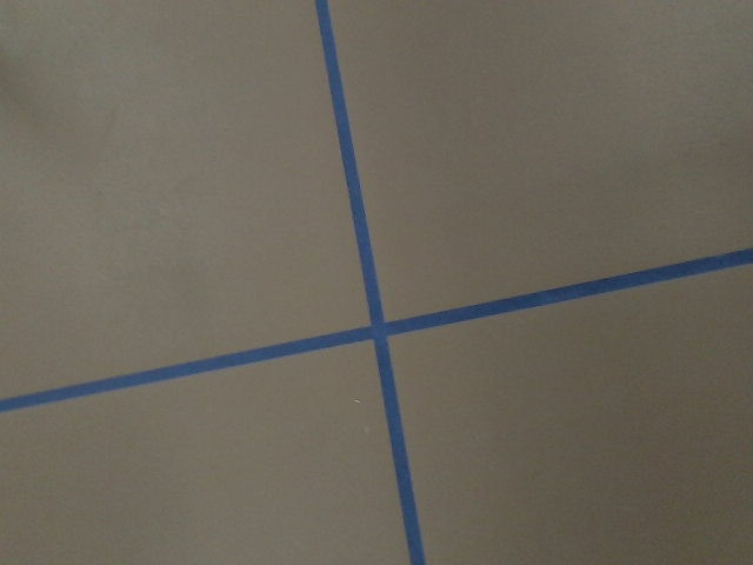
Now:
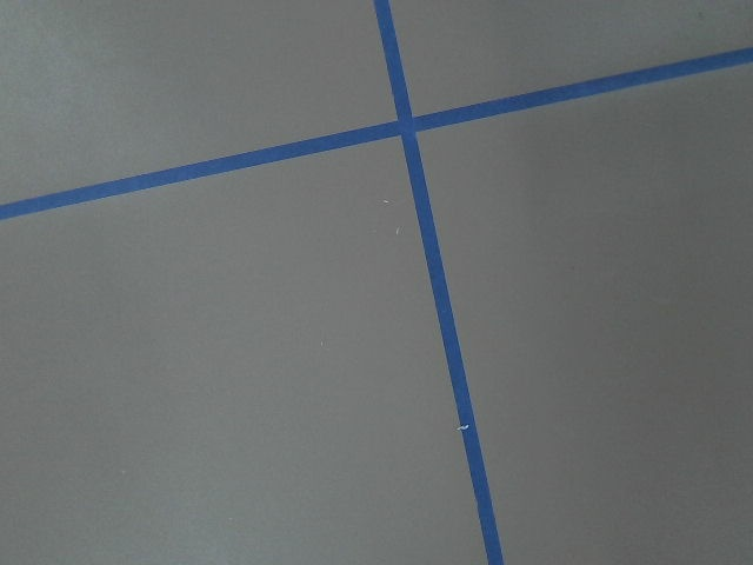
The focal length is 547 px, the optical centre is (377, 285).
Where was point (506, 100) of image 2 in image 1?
[471, 307]
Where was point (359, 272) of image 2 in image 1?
[332, 469]
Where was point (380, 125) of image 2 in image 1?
[355, 329]
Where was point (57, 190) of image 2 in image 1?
[75, 381]
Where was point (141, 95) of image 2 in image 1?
[150, 300]
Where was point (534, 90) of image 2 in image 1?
[498, 297]
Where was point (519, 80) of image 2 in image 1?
[483, 289]
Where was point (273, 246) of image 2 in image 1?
[255, 440]
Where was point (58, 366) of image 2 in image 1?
[63, 544]
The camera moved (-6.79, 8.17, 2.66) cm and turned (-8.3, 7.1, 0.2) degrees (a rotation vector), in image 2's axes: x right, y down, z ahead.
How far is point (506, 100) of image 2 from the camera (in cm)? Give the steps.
Match in image 1: (471, 307)
Lens distortion: small
Without the rotation = (471, 307) rotated by (8.3, -7.1, -0.2) degrees = (402, 227)
Shift in y = 227 - 100 = 127 px
Pixels from centre = 227 - 285 = -58 px
Depth = (focal length * move down - pixels from centre * move ahead) / shift = (547 * 8.17 - (-58) * 2.66) / 127 = (4468.99 - (-154.28)) / 127 = 4623.27 / 127 = 36.4 cm
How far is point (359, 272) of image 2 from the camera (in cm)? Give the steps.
Match in image 1: (332, 469)
Lens distortion: small
Without the rotation = (332, 469) rotated by (8.3, -7.1, -0.2) degrees = (266, 387)
Shift in y = 387 - 272 = 115 px
Pixels from centre = 387 - 285 = 102 px
Depth = (focal length * move down - pixels from centre * move ahead) / shift = (547 * 8.17 - 102 * 2.66) / 115 = (4468.99 - 271.32) / 115 = 4197.67 / 115 = 36.5 cm
